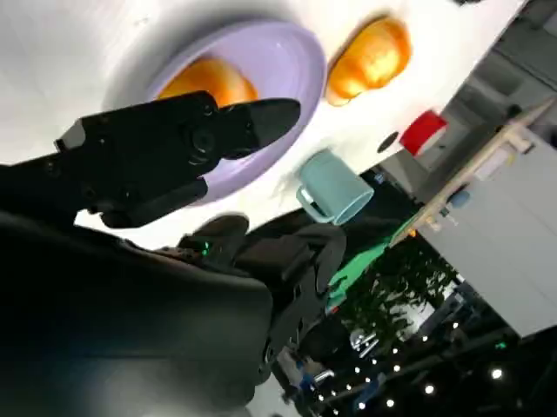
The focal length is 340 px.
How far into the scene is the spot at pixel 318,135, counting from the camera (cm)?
Around 47cm.
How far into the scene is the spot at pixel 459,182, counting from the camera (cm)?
Around 198cm.
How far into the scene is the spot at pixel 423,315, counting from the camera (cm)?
Around 415cm.
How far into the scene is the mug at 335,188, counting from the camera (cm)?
Around 49cm.
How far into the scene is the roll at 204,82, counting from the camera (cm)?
Around 22cm.
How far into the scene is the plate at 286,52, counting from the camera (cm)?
Around 28cm.
